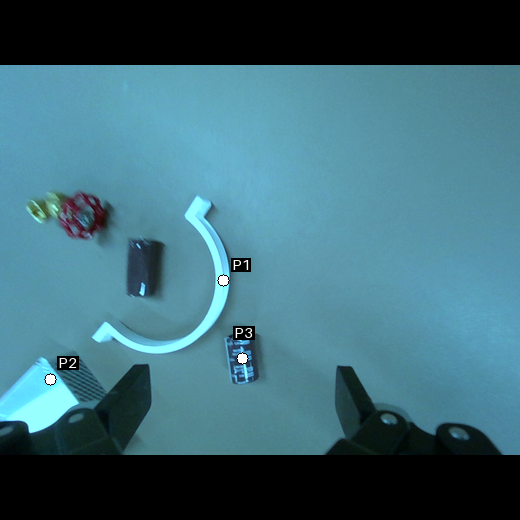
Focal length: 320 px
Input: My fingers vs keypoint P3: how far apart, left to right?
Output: Left 0.010 m
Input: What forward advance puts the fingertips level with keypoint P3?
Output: 0.146 m
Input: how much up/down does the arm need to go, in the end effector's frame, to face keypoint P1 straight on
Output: Up 0.031 m
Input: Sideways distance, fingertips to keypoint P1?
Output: Left 0.030 m
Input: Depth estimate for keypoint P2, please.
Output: 0.343 m
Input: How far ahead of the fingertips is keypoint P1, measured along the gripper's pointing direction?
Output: 0.157 m
